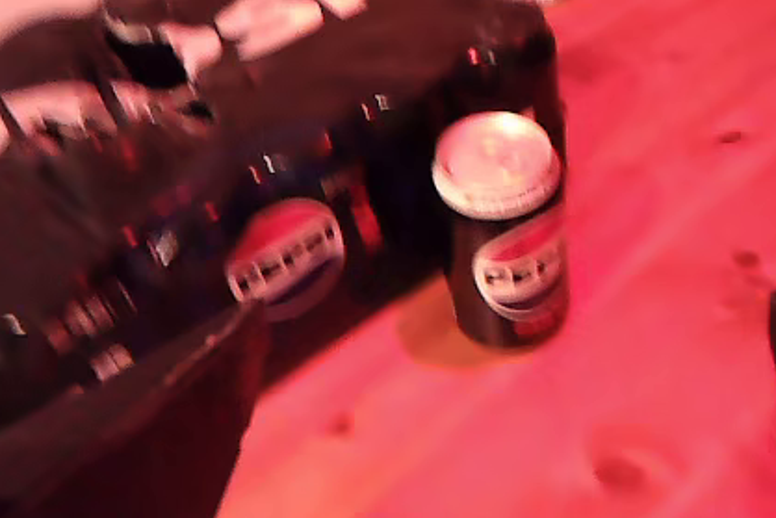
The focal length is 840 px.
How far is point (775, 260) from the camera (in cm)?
47.6
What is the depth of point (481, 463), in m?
0.397
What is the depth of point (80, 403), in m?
0.098
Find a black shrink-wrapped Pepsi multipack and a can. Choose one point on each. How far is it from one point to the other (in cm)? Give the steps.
Black shrink-wrapped Pepsi multipack: pixel (190, 153), depth ≈ 40.2 cm
Can: pixel (496, 168), depth ≈ 38.5 cm
Offset across the image ≈ 14.6 cm
Depth offset = 40.2 - 38.5 = 1.7 cm
Total distance = √(offset across the image² + depth offset²) = √(14.6² + 1.7²) = 14.7 cm
